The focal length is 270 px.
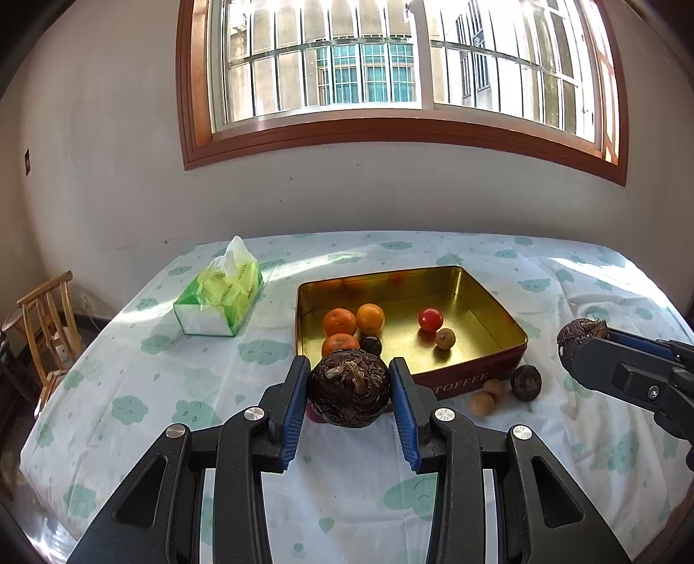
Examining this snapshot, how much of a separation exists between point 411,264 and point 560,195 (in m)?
0.61

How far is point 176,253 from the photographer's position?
872 mm

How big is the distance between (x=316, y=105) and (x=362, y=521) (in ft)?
3.32

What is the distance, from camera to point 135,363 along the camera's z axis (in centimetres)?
28.5

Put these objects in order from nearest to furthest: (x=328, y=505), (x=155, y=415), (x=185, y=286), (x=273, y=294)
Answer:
(x=328, y=505) < (x=155, y=415) < (x=273, y=294) < (x=185, y=286)

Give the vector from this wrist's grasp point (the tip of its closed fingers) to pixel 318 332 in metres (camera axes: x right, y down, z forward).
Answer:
(-0.038, 0.014, 0.207)

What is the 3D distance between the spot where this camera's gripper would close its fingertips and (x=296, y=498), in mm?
139

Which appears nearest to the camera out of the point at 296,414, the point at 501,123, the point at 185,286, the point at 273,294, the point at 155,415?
the point at 296,414

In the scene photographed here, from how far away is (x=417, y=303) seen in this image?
14.88 inches

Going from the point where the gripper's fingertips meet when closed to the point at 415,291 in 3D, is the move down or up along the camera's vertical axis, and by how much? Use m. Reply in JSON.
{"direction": "up", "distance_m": 0.038}

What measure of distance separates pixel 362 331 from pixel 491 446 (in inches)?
10.15

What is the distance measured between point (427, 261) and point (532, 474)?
46.8 centimetres

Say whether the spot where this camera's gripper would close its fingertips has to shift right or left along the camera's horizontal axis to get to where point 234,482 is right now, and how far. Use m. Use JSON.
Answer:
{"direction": "left", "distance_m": 0.028}

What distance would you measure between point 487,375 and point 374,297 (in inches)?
7.60

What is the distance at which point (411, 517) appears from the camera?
14.6cm

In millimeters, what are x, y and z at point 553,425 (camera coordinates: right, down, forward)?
(204, 131, 183)

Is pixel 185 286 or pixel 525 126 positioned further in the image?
pixel 525 126

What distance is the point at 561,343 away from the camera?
8.8 centimetres

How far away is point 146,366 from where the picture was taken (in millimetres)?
283

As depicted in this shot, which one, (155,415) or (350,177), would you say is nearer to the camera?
(155,415)

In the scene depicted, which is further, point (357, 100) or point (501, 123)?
point (357, 100)

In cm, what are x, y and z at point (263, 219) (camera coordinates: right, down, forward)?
(-26.2, -22.9, 77.1)

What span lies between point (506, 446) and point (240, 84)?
1125 millimetres

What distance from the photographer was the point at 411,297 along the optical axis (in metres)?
0.39

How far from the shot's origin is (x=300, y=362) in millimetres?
112

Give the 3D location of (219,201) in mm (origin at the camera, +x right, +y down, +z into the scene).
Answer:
(-414, -297, 749)

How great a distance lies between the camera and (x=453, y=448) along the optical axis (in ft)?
0.20
